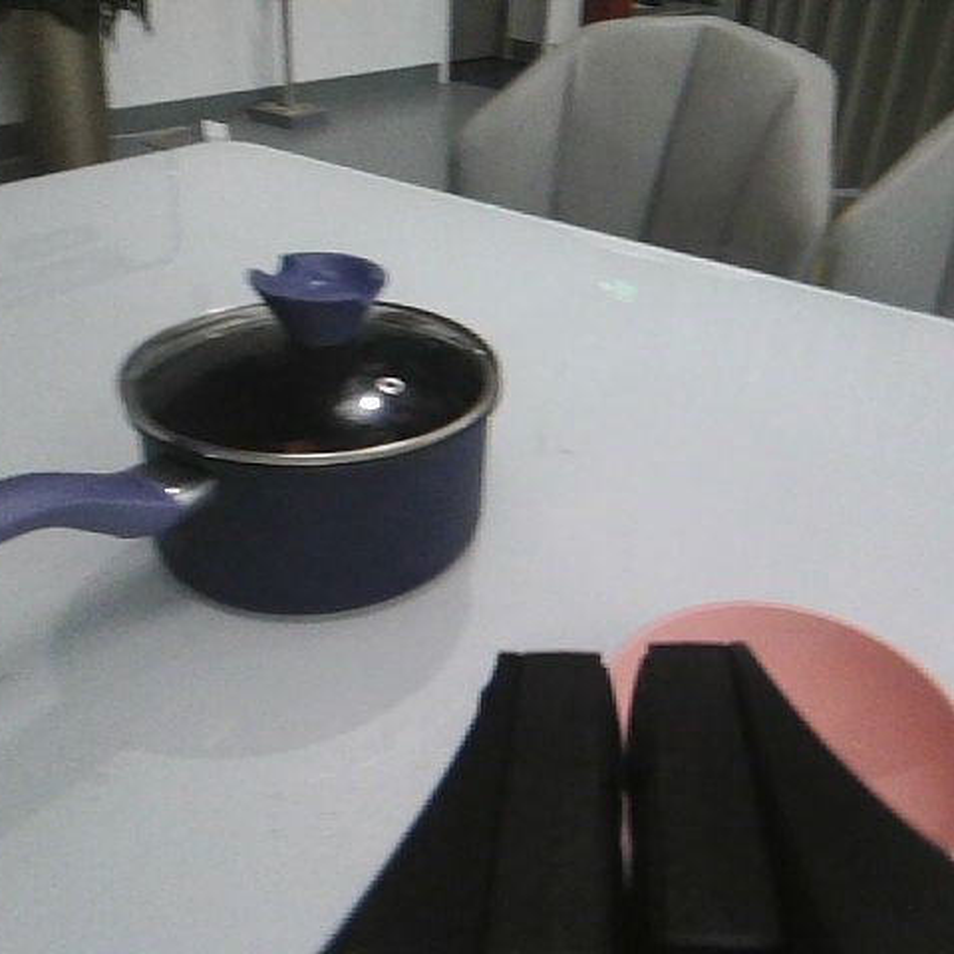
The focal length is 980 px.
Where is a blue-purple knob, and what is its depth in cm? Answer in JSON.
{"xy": [320, 293], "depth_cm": 43.4}
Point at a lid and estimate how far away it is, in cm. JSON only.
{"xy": [205, 406], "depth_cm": 43.1}
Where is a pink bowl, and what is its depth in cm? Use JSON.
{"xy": [881, 714], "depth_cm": 37.3}
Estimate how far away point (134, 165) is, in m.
1.020
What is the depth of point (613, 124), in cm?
123.3
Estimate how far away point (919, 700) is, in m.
0.362
